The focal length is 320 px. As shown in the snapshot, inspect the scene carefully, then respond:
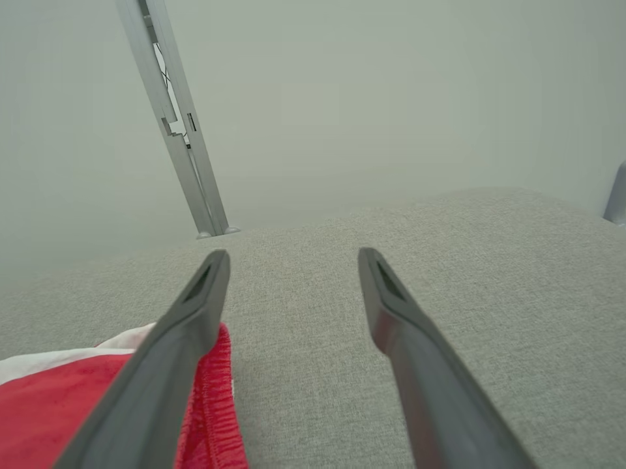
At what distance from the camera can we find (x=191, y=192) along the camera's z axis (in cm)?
69.5

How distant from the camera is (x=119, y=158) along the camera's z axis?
632 mm

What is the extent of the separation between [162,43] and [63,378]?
0.579 metres

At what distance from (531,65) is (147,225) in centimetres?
88.2

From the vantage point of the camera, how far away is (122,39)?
0.538m

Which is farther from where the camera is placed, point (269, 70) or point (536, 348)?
point (269, 70)

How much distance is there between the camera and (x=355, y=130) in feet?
2.229

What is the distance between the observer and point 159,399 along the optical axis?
0.194 ft

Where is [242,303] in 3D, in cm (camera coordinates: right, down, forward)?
(-6.5, 6.3, 28.9)

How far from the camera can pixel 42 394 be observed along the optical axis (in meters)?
0.193

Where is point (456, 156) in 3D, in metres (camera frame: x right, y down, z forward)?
(0.314, -0.172, 0.740)

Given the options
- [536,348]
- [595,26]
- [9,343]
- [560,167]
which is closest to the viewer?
[536,348]

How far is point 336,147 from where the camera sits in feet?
2.267

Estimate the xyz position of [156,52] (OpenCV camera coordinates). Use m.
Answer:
(-0.289, -0.339, 0.561)

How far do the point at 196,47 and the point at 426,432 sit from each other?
67.2cm

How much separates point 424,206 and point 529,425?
0.934 feet

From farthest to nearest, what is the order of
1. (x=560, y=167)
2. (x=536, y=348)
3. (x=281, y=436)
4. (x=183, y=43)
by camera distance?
(x=560, y=167) > (x=183, y=43) > (x=536, y=348) > (x=281, y=436)

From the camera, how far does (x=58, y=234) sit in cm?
68.8

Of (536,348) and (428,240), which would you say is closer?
(536,348)

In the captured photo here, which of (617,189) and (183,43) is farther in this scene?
(617,189)

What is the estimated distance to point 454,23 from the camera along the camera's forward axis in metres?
0.613

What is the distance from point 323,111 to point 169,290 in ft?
1.586

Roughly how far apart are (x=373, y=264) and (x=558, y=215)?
1.262ft
